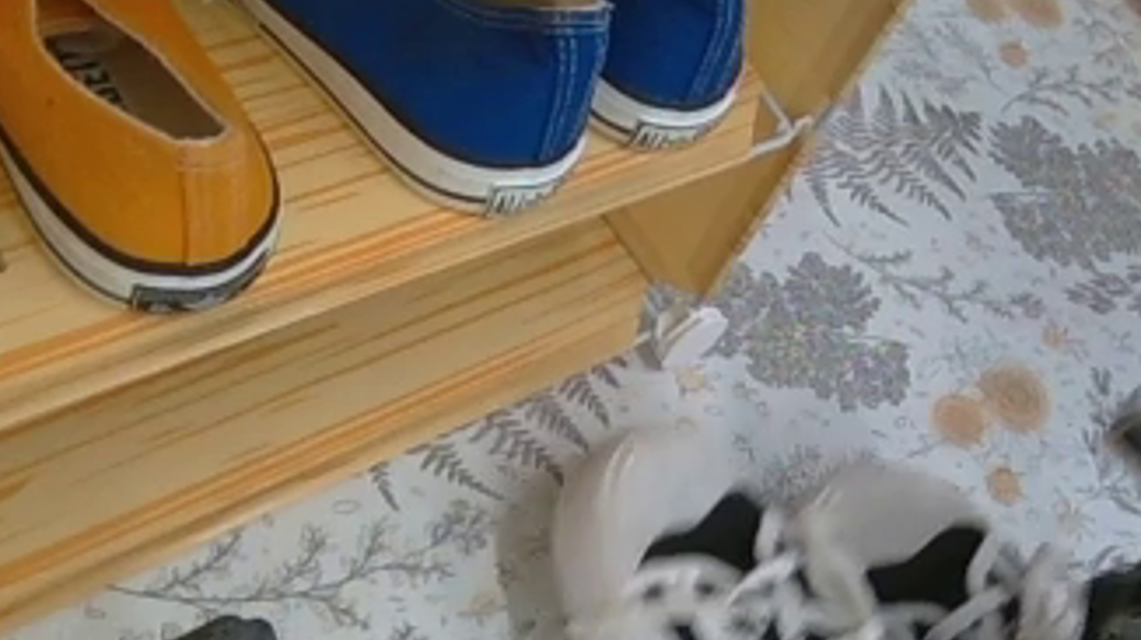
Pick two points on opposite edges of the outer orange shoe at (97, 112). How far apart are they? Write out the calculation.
True size ≈ 5.9 cm
Edge pixels: (14, 168), (201, 45)
Apparent size = √((201 - 14)² + (168 - 45)²) = 224 px
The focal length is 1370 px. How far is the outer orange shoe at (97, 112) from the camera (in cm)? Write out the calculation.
Depth = focal length × true size / apparent size = 1370 × 5.9 / 224 = 36.1 cm
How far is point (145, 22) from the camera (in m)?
0.36
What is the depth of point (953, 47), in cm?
80.3
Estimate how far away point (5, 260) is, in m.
0.37
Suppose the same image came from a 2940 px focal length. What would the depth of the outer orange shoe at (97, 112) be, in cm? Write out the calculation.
Depth = focal length × true size / apparent size = 2940 × 5.9 / 224 = 77.4 cm
